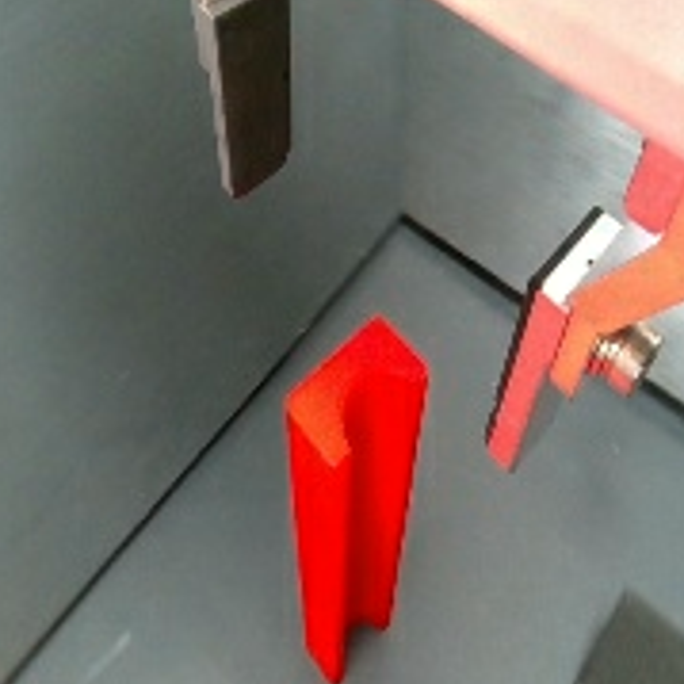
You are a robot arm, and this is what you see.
Prompt: what is distance of the surface at (491, 529) to the camera
I need it in centimetres. Round it. Tell me briefly.
Response: It's roughly 32 cm from the lens.

Prompt: distance camera the surface at (116, 85)
I need it in centimetres. Round it. Tell me briefly.
Response: It's roughly 31 cm from the lens.

Prompt: what depth is the surface at (223, 559) at
I need it in centimetres. Round it. Tell me briefly.
Response: About 30 cm.

Prompt: Along the viewing direction, how far away is the surface at (326, 51) in centimetres? Round it. Tell me briefly.
Response: Roughly 39 cm.

Prompt: Checking: how far is the surface at (108, 628) from my camera right now in centimetres? Round it. Tell me briefly.
Response: 28 cm from the camera.

